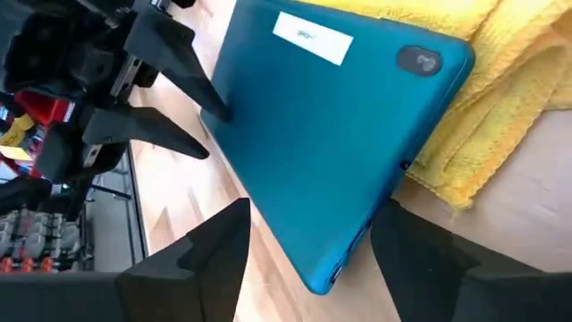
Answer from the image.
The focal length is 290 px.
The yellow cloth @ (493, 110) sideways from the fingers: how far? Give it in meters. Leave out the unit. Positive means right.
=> +0.056
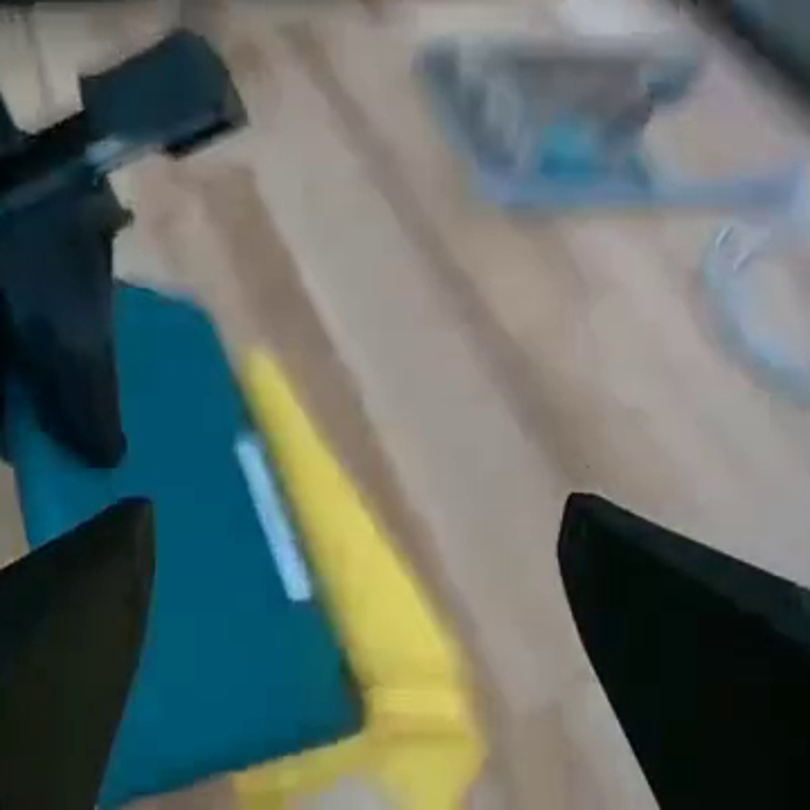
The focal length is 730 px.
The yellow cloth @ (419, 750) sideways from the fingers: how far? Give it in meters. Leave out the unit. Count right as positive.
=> +0.031
